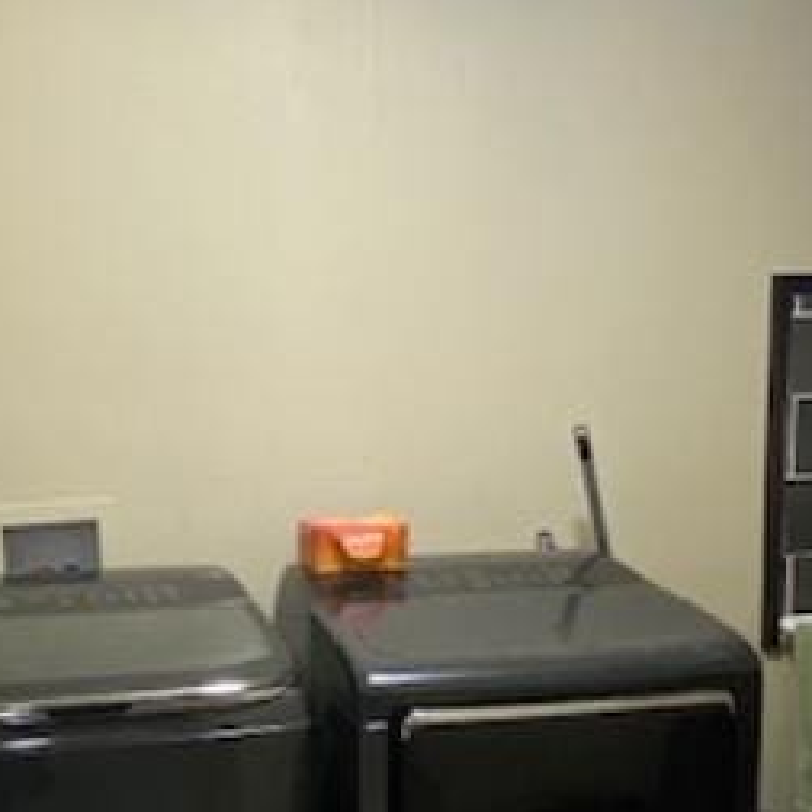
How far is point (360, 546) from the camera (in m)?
2.369
